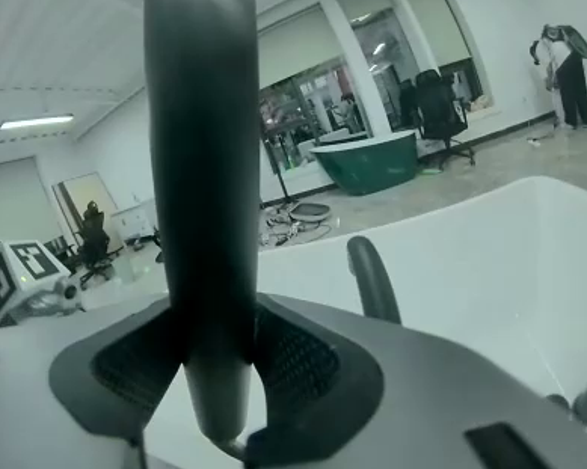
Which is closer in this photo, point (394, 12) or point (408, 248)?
point (408, 248)

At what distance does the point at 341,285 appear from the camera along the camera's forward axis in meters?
0.789

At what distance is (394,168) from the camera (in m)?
2.385

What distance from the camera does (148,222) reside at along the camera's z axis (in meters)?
3.283

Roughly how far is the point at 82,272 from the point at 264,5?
4870mm

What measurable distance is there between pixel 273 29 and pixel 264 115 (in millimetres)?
1202

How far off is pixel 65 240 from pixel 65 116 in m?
2.401

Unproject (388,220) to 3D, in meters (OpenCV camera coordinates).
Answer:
(0.780, -0.091, 1.917)

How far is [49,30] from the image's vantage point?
680mm

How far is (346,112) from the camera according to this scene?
9.310 ft

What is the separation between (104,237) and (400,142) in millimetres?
4132

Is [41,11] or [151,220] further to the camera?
[151,220]

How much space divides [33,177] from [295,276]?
4852 millimetres

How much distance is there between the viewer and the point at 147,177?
10.632ft

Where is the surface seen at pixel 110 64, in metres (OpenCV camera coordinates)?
(-2.193, -2.100, 1.699)

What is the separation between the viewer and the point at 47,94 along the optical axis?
1.368m

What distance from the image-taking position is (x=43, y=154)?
7.646ft

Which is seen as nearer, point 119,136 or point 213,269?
point 213,269

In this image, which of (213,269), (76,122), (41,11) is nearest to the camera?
(213,269)

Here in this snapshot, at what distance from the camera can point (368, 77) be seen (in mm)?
2413

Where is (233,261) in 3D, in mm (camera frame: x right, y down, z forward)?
(-20, 10, 75)

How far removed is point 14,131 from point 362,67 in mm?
5306

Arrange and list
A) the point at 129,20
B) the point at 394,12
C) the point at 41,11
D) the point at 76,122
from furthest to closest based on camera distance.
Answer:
the point at 76,122
the point at 394,12
the point at 129,20
the point at 41,11
